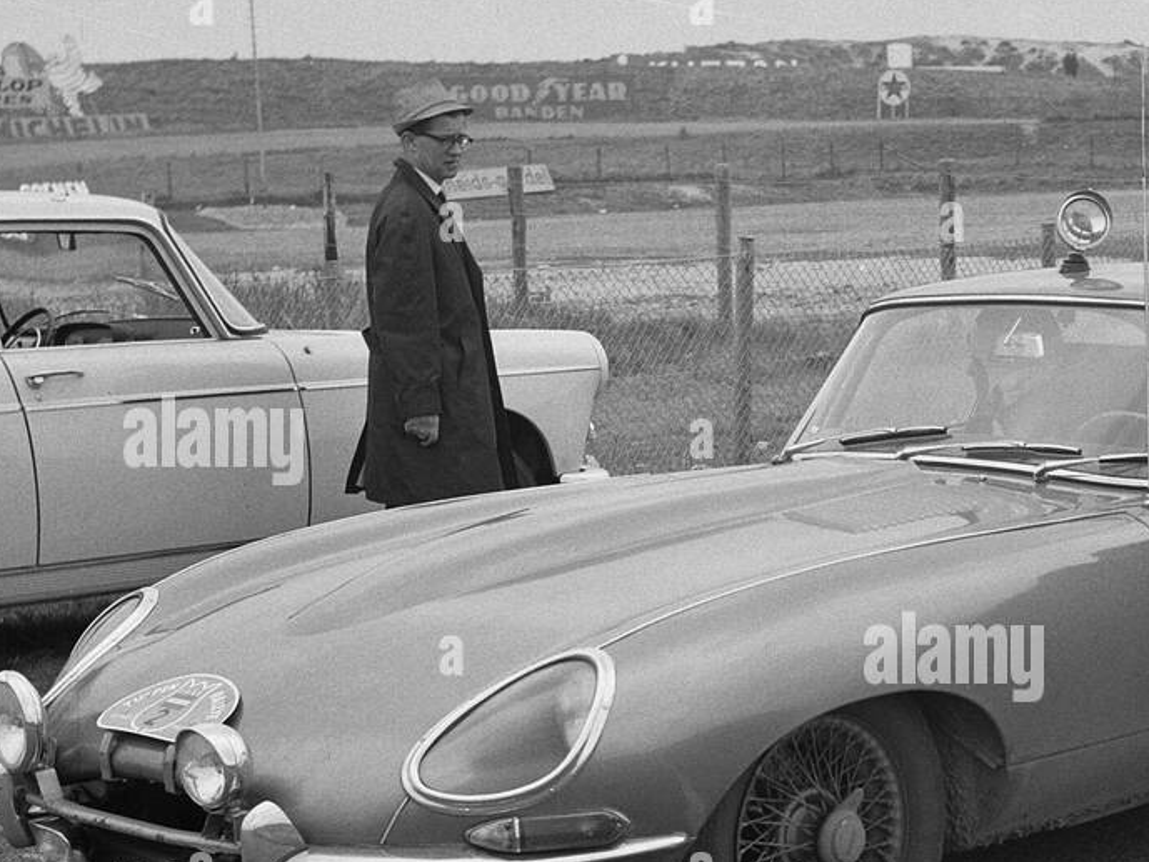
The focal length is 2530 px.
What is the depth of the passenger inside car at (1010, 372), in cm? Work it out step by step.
Edge pixels: (1014, 304), (1009, 440)
Actual span: about 32.6 cm
Apparent span = sqrt((1014 - 1009)^2 + (440 - 304)^2) = 136 px
Depth = focal length * actual span / apparent span = 2530 * 32.6 / 136 = 606.5 cm
